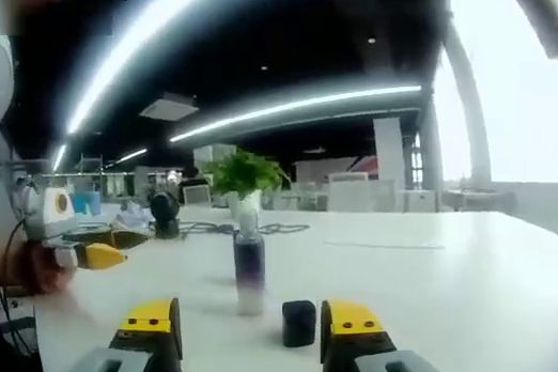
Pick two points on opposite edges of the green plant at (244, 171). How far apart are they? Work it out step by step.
Actual size: about 19.6 cm
Edges: (238, 150), (250, 192)
Size in pixels = sqrt((250 - 238)^2 + (192 - 150)^2) = 44 px
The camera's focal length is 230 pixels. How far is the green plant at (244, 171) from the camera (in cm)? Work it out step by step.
Depth = focal length * actual size / size in pixels = 230 * 19.6 / 44 = 102.5 cm
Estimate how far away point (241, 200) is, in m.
1.01
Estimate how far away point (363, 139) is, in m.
4.85
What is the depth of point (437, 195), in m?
2.01
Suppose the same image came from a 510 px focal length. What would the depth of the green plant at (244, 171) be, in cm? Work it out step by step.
Depth = focal length * actual size / size in pixels = 510 * 19.6 / 44 = 227.2 cm
